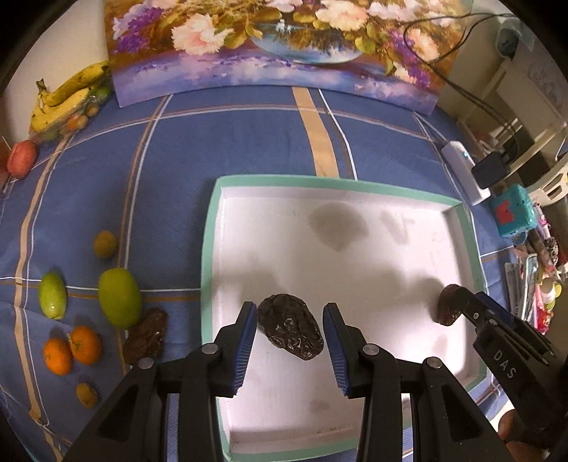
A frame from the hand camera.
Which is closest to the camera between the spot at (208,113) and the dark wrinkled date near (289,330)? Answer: the dark wrinkled date near (289,330)
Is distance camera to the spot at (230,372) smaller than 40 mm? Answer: no
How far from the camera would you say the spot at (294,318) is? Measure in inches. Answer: around 5.6 in
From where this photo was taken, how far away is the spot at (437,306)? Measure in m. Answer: around 0.193 m
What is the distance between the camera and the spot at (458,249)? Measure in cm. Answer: around 22.0 cm
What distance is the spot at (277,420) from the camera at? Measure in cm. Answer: around 14.1 cm
